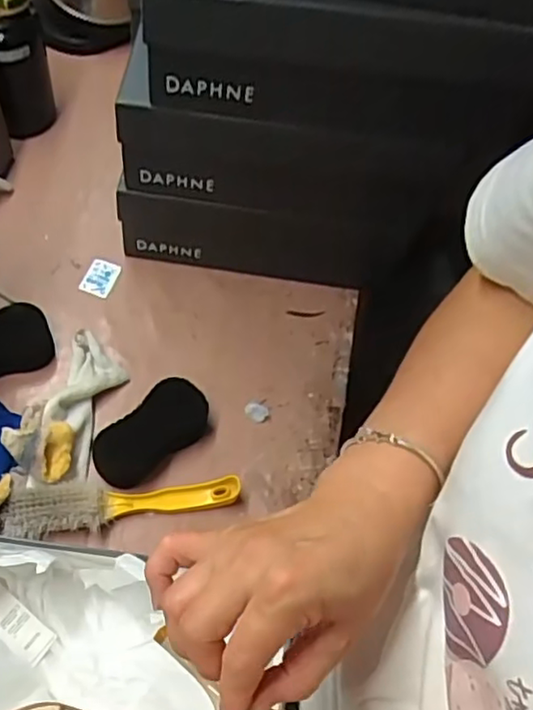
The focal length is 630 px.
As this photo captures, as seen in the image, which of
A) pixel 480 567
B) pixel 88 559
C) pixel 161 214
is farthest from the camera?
pixel 161 214

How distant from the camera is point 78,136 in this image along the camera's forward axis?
858 millimetres

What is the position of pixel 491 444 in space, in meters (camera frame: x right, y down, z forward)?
(0.088, 0.042, 0.280)

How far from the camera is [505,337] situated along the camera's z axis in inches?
14.93

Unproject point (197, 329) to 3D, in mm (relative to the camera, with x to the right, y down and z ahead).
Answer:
(-81, -17, 727)

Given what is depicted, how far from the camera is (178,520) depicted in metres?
0.606

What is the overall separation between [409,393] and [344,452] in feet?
0.152

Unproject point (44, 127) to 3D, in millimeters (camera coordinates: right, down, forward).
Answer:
(-286, -265, 863)

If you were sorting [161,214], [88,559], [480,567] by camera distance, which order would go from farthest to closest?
[161,214] > [88,559] > [480,567]

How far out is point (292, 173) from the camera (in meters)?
0.654

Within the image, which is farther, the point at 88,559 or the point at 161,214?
the point at 161,214

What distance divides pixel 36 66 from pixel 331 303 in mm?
440

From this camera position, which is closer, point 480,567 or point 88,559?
point 480,567

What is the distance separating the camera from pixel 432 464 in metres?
0.335

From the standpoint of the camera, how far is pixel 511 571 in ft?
0.826

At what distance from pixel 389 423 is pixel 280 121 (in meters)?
0.341

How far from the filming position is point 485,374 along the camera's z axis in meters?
0.367

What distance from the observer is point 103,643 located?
0.517m

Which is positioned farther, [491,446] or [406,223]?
[406,223]

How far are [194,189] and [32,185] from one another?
0.236 meters

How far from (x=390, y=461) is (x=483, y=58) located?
13.56 inches

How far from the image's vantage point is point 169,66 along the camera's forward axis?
59.0 centimetres

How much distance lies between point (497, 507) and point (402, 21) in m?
0.386
